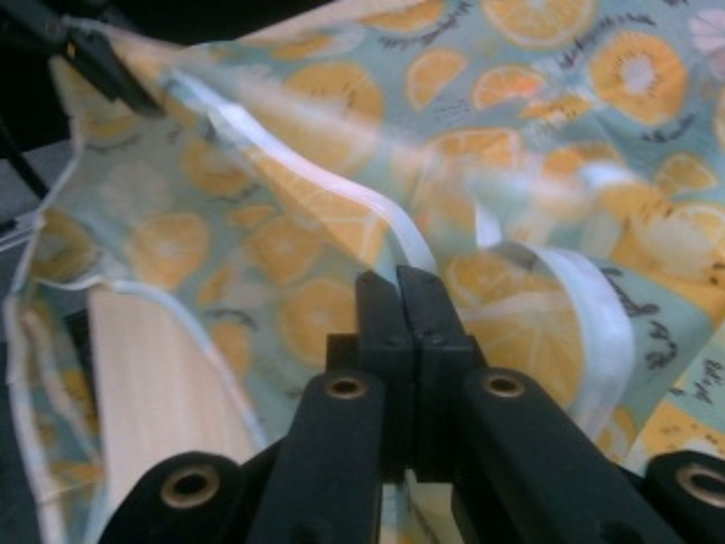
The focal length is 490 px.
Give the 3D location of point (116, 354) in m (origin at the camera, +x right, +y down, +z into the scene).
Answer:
(-0.128, 0.043, 0.252)

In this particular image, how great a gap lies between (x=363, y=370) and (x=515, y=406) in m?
0.02

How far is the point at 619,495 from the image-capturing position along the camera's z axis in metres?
0.05

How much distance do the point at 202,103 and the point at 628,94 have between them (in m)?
0.21

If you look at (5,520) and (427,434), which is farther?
(5,520)

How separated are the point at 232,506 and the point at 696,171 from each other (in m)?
0.27

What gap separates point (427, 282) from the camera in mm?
108

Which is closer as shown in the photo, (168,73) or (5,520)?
(168,73)

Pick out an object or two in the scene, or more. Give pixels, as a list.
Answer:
- strap [399, 223]

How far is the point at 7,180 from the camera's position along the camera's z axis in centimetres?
130.0

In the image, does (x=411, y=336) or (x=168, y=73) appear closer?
(x=411, y=336)

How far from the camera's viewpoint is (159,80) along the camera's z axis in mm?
190

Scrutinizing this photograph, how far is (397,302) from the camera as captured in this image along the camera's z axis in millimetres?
96

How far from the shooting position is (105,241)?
0.28 meters

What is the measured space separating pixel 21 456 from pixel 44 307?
0.09 m

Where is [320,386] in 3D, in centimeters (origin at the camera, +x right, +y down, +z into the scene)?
(-0.6, 1.7, 7.1)

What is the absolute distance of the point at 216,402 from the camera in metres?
0.23

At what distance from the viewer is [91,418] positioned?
0.837 feet
